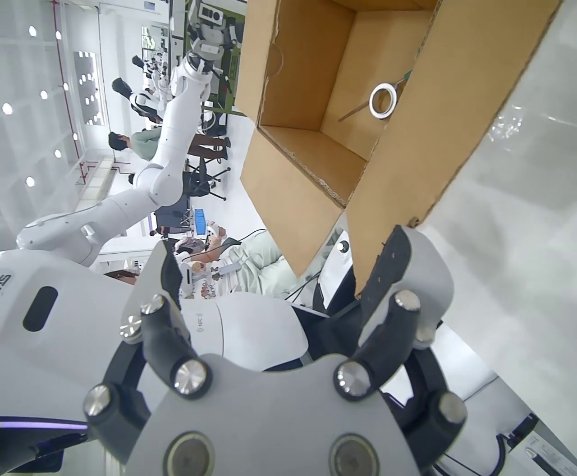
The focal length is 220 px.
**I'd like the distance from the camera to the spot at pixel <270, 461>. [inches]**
1.8 inches.

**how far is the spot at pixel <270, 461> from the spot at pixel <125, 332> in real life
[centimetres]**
6.4 centimetres.

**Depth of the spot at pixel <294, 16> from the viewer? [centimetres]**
33.5 centimetres.

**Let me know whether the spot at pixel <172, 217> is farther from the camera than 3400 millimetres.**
Yes.

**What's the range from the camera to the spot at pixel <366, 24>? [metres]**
0.349 metres.

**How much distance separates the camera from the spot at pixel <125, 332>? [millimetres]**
75 millimetres.

